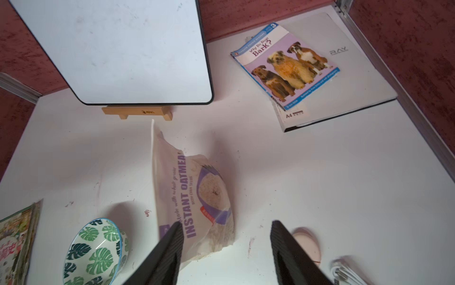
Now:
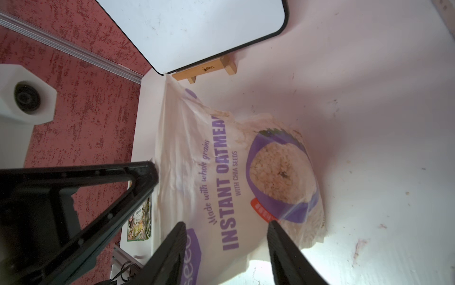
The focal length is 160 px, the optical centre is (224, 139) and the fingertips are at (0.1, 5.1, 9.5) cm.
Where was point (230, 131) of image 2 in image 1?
[188, 163]
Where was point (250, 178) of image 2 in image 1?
[199, 194]
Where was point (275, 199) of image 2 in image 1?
[212, 207]
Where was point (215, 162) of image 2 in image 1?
[180, 182]
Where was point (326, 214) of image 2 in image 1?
[234, 224]
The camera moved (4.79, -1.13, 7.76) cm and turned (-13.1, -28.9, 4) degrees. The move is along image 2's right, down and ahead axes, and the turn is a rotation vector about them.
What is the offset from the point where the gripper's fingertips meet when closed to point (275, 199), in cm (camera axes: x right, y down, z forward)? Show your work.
Same point in image 1: (212, 207)
Lens distortion: small
Corrected for the turn = (212, 207) rotated by (13.1, 28.9, -4) degrees = (299, 169)
Shift in y = 169 - 199 = -30 px
Pixels from centre = 169 - 139 = 30 px
Depth = (focal length * move down - pixels from centre * move ahead) / shift = (160 * (-1.13) - 30 * 7.76) / (-30) = (-180.8 - 232.8) / (-30) = -413.6 / (-30) = 13.8 cm
Right of the camera ~ 4.4 cm
Down from the camera ~ 4.8 cm
From the fingertips = (right, down, depth) - fingertips = (4.4, 4.8, 13.8) - (0.1, 5.1, 9.5) = (4.3, -0.3, 4.3) cm
Is that point where the fingertips would close? no
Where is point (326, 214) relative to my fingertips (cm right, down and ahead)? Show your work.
Same point in image 1: (234, 224)
Lens distortion: small, but non-square pixels can throw off triangulation
Estimated depth ~ 20.7 cm
Right of the camera ~ 13.3 cm
Down from the camera ~ 9.0 cm
From the fingertips = (right, down, depth) - fingertips = (13.3, 9.0, 20.7) - (0.1, 5.1, 9.5) = (13.2, 3.9, 11.2) cm
Is that point where the fingertips would close? no
